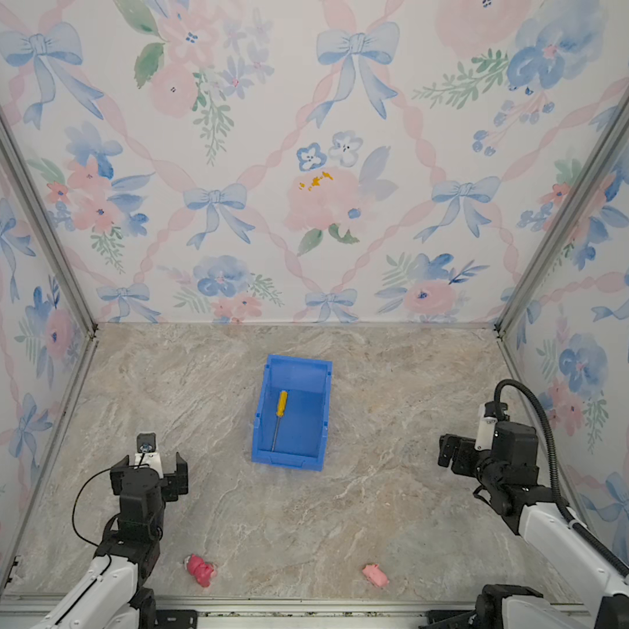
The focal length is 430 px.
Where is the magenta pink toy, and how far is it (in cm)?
(203, 573), 79.1 cm
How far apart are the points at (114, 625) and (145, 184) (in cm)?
83.7
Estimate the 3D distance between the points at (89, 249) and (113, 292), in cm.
14.4
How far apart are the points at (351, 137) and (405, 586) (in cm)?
88.2
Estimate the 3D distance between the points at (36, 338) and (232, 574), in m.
0.688
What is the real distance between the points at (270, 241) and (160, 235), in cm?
26.6
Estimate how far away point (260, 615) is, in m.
0.787
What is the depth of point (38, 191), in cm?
94.8
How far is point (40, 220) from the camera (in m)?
0.971
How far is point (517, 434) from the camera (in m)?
0.662
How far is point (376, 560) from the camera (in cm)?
83.6
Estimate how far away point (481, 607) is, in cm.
68.3
